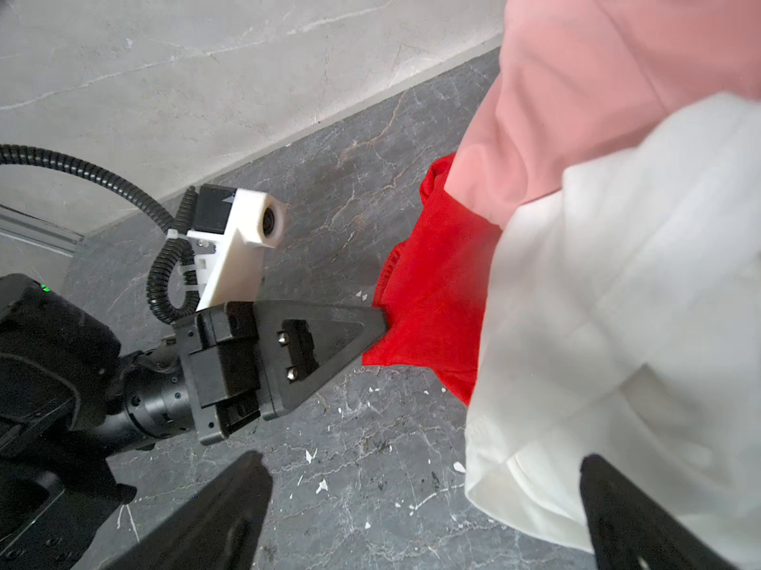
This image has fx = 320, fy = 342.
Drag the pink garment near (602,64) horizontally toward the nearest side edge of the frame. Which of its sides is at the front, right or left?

Right

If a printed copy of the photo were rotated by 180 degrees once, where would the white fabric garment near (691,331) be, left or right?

Left

